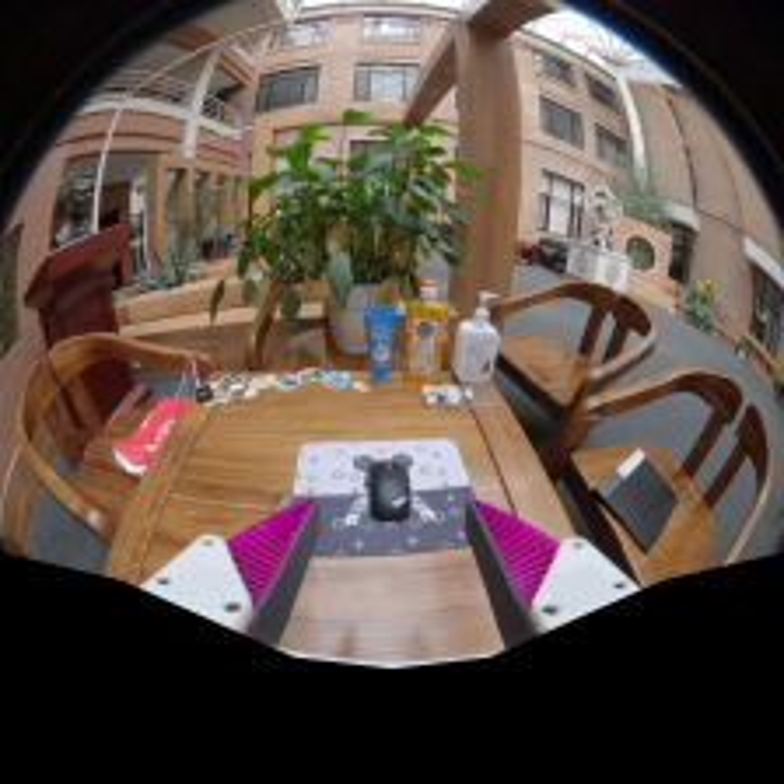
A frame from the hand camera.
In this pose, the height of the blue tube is fifteen centimetres.
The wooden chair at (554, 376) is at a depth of one hundred six centimetres.
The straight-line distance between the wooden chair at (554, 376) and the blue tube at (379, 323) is eighty centimetres.
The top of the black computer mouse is three centimetres above the table.
